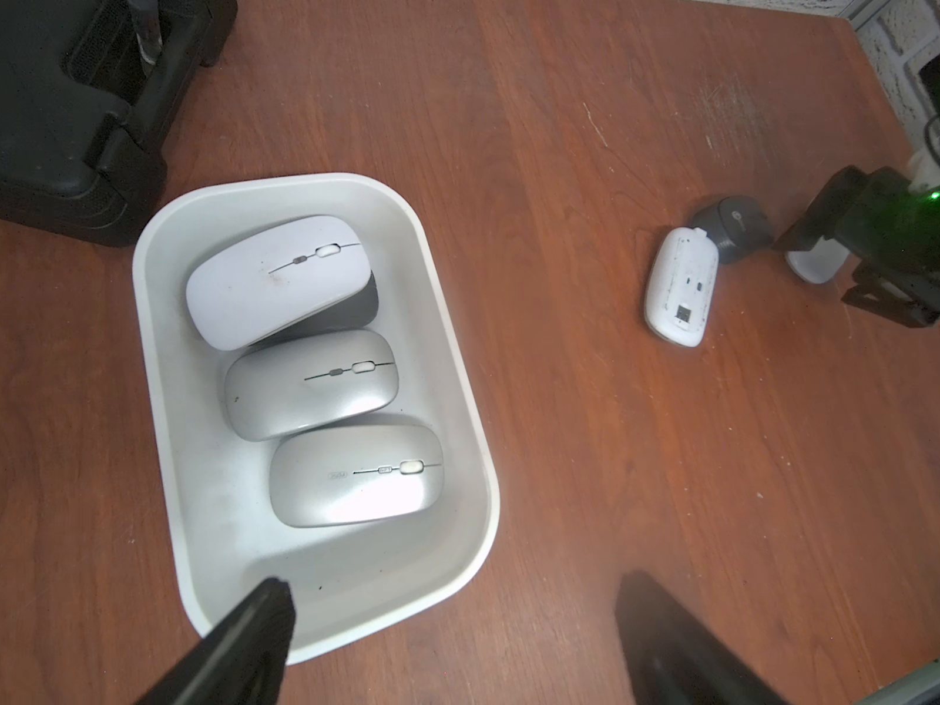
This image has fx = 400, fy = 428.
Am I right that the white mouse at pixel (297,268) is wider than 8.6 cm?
no

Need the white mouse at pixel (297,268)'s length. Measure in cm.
10.9 cm

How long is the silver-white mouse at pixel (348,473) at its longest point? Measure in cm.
10.9 cm

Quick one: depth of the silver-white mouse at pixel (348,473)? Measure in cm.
24.7 cm

